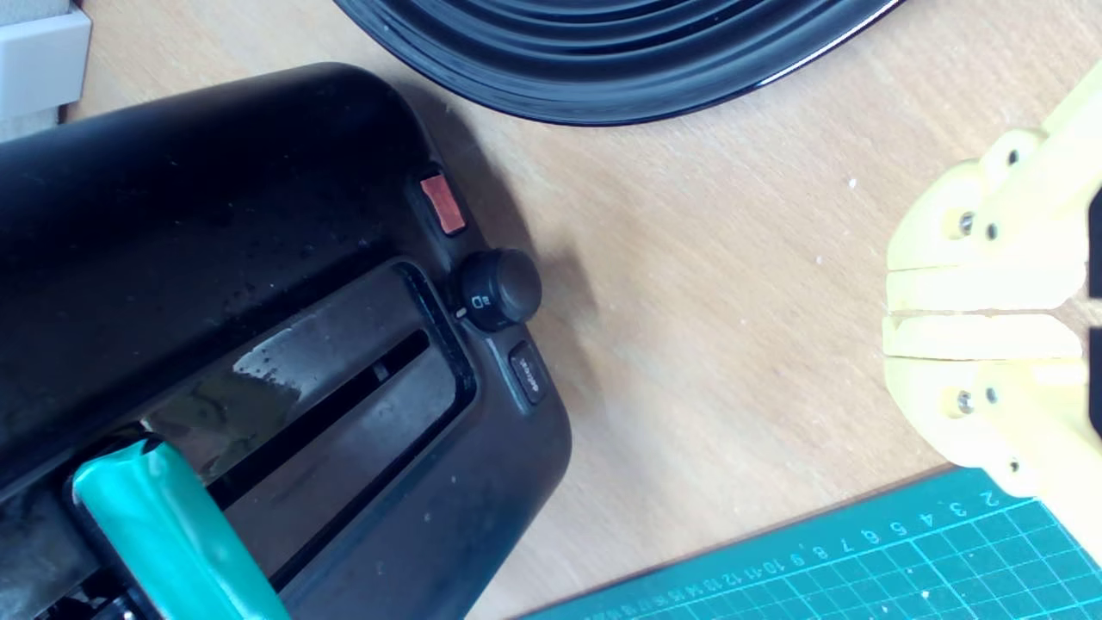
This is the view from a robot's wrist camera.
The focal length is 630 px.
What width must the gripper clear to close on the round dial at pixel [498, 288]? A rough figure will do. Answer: The width across the round dial at pixel [498, 288] works out to 0.05 m.
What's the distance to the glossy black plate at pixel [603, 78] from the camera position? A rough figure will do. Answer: Measured from the camera, the glossy black plate at pixel [603, 78] is 0.32 m away.
